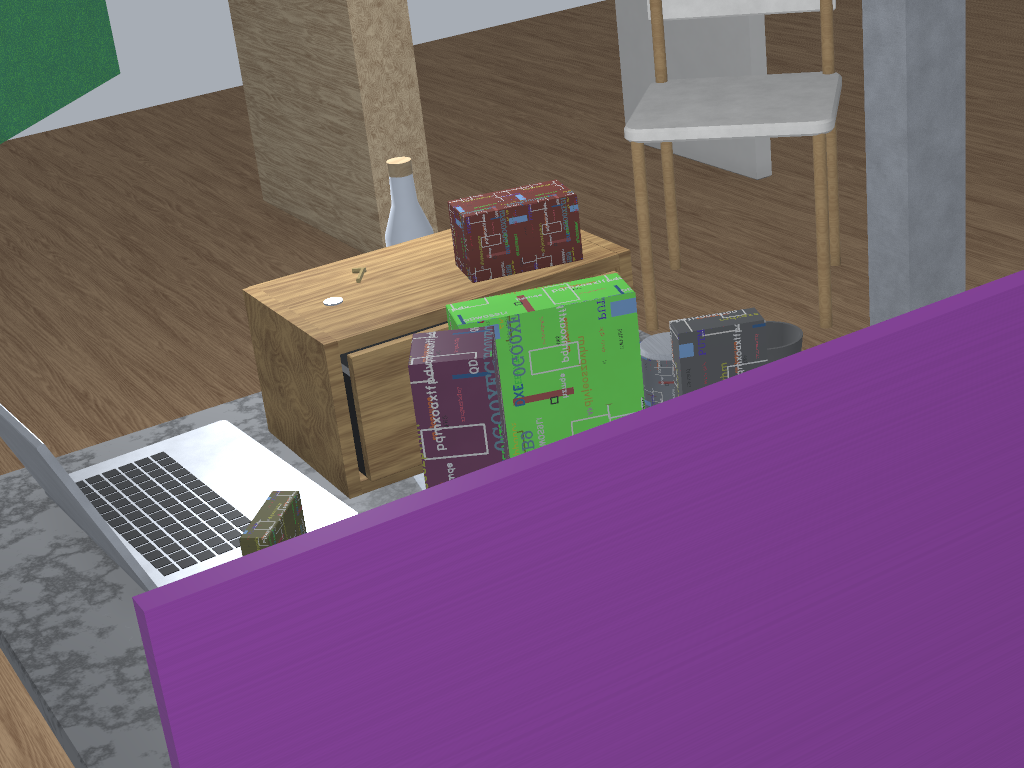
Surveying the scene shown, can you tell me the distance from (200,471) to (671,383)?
518mm

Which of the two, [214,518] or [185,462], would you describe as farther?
[185,462]

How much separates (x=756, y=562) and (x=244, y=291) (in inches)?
33.29

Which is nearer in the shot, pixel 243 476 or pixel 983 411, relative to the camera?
pixel 983 411

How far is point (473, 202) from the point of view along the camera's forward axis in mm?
1776

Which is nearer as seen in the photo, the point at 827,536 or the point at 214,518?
the point at 827,536

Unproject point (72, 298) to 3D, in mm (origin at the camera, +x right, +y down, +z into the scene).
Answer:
(-1139, -222, 4319)

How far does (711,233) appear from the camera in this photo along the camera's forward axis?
423.8 cm

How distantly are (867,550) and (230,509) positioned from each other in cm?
73.6

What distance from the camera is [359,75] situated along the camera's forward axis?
13.402 ft

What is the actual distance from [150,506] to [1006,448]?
34.94 inches

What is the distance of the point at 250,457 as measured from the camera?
1808 mm

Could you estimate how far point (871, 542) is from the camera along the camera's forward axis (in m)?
1.201

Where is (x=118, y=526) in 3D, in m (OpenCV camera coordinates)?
(-0.399, 0.145, 1.691)

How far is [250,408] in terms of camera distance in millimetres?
1960

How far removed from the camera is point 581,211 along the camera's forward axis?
14.816ft

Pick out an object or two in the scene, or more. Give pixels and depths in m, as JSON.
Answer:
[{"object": "laptop", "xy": [172, 497], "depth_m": 1.738}]

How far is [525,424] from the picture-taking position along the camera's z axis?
61.93 inches
